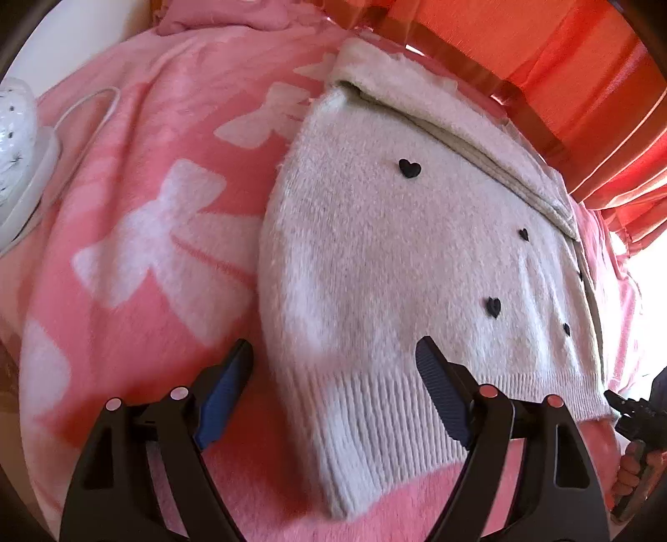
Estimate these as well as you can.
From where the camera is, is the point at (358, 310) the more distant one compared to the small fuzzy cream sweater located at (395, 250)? no
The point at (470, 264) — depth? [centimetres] Depth: 18.2 centimeters.
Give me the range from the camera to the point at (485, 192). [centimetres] Roughly 23.5 centimeters from the viewpoint.
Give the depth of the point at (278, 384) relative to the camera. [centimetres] Looks like 11.2 centimeters.
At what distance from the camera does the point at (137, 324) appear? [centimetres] Maybe 10.1 centimeters.
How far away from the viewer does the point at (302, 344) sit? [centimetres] Around 11.4 centimeters.
